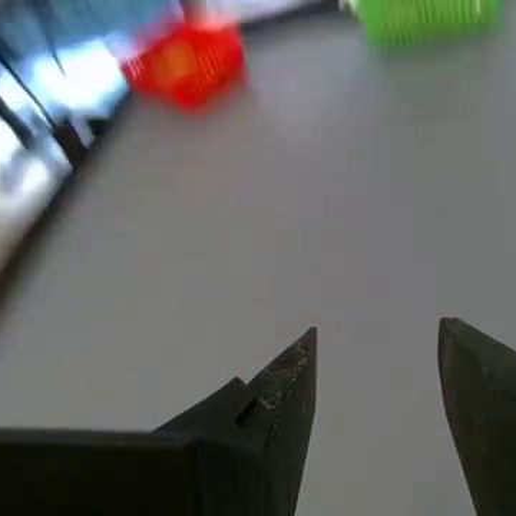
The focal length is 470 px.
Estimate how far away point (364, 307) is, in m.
0.296
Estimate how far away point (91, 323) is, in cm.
35.8
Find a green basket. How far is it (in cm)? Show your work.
Pixel: (417, 27)
Edge pixels: (363, 22), (493, 22)
Apparent size = 493 − 363 = 130 px
Actual size ≈ 13.2 cm
Distance = focal length × actual size ÷ apparent size = 470 × 13.2 ÷ 130 = 47.7 cm
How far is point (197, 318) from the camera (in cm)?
32.9
